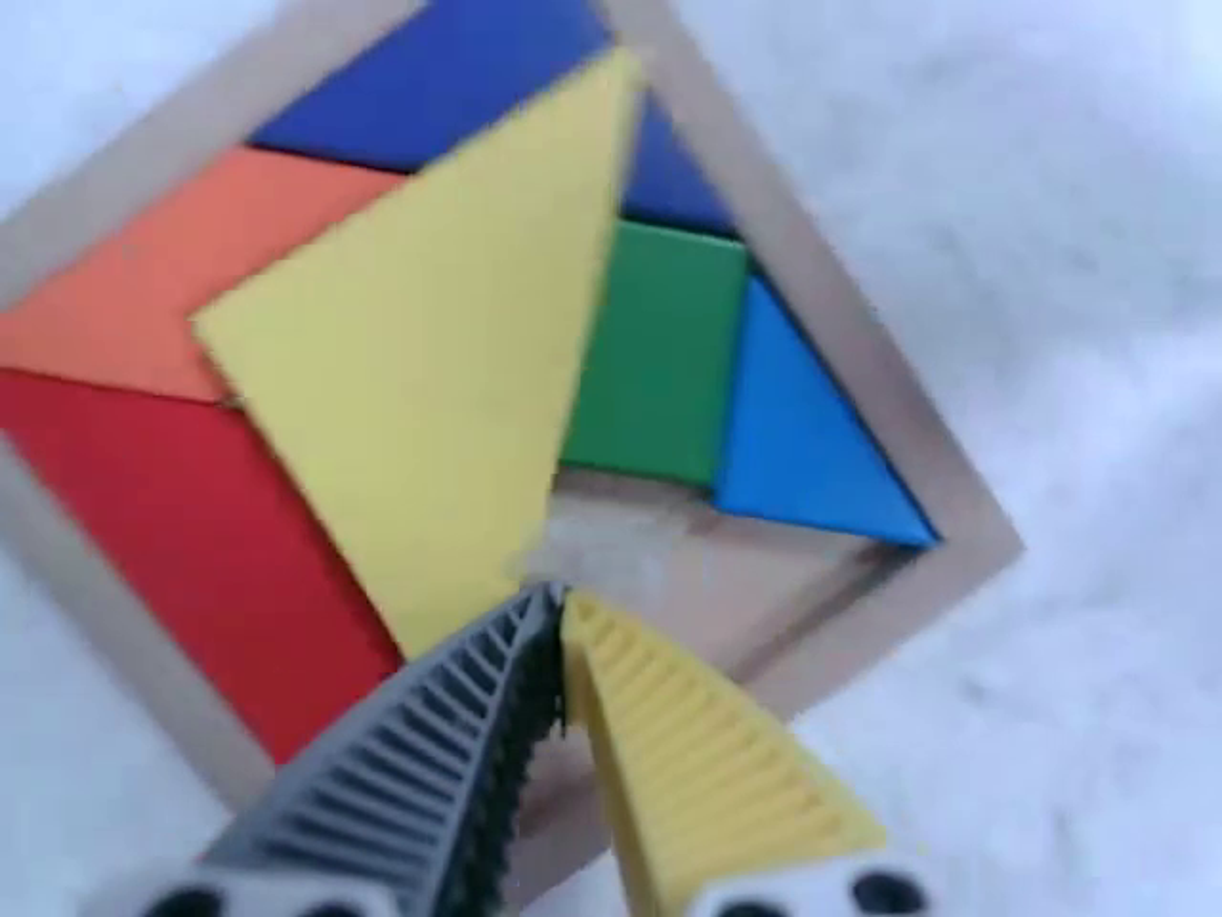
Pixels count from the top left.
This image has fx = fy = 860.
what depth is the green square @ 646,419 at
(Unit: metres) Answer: About 0.122 metres
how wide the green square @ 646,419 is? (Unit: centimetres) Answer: About 2.0 centimetres
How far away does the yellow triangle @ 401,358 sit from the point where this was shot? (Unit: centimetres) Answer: About 11.9 centimetres
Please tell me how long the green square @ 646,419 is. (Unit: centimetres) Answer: About 3.4 centimetres
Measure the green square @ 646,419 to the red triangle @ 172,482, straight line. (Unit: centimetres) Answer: About 6.7 centimetres
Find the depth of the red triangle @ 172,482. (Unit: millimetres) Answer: About 122 millimetres
